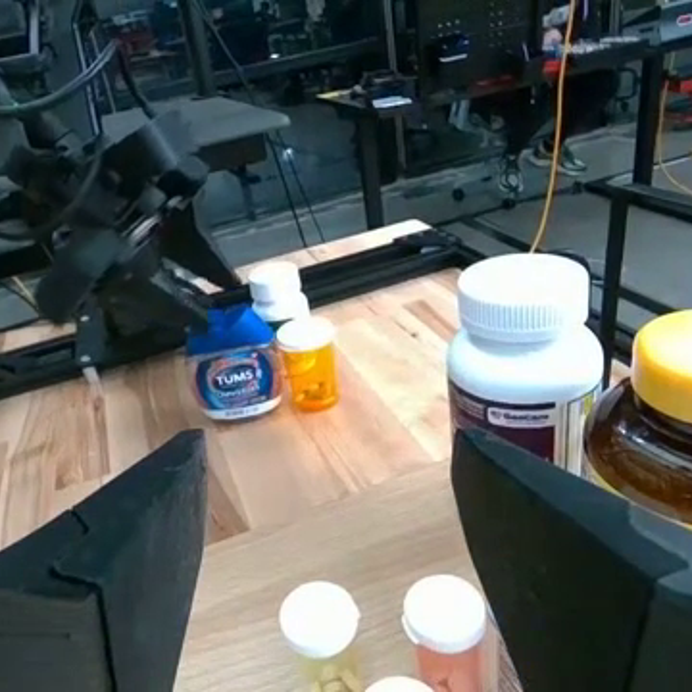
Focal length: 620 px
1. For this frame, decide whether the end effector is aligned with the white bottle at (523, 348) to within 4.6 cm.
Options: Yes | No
No
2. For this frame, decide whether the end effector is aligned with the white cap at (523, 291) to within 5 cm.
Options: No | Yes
No
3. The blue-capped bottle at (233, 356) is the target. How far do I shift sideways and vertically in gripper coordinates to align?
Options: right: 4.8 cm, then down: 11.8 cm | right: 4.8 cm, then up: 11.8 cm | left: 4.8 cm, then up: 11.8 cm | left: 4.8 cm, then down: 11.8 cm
left: 4.8 cm, then down: 11.8 cm
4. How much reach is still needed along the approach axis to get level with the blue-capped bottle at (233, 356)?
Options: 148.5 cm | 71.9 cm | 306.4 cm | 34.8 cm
34.8 cm
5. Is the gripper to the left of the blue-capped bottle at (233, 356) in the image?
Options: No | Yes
No
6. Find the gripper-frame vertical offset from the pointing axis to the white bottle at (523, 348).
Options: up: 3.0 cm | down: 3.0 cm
down: 3.0 cm
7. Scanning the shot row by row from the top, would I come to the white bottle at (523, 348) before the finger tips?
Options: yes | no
yes
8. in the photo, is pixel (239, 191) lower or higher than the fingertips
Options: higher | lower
higher
